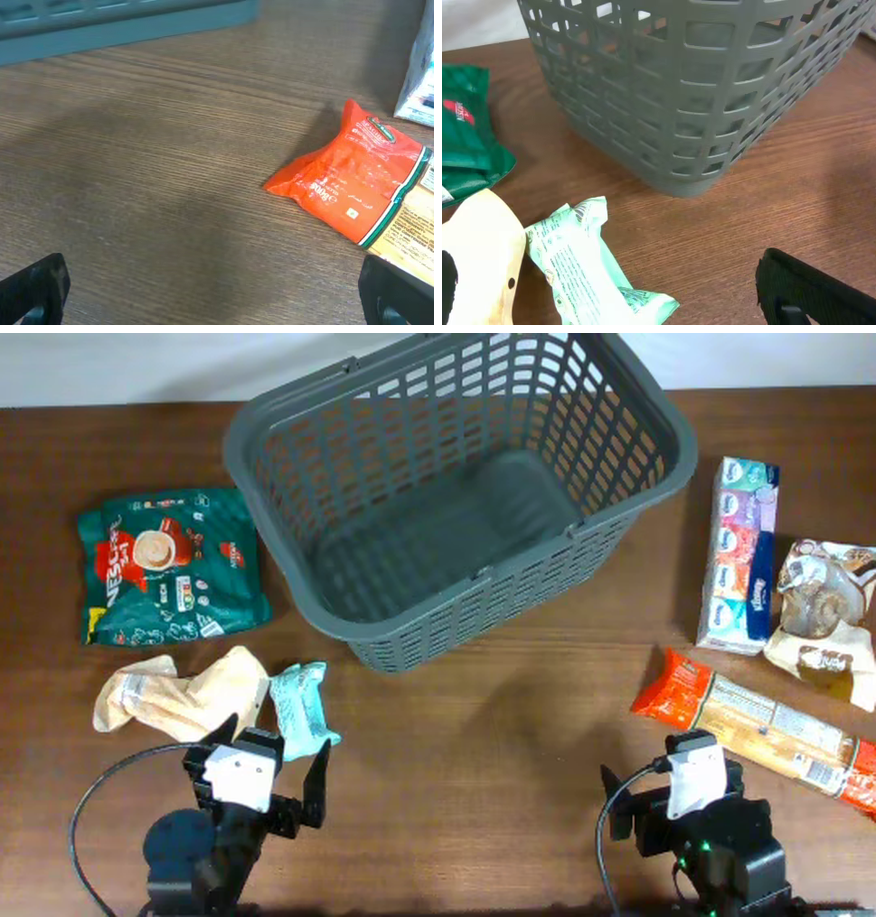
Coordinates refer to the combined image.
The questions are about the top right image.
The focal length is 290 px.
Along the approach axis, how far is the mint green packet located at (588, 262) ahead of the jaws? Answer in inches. 2.9 inches in the pointing direction.
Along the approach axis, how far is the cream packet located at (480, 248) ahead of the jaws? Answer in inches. 3.6 inches in the pointing direction.
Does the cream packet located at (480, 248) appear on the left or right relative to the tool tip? Left, that's it.
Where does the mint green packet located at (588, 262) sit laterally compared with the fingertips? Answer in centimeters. It comes to 1.8 centimeters left.
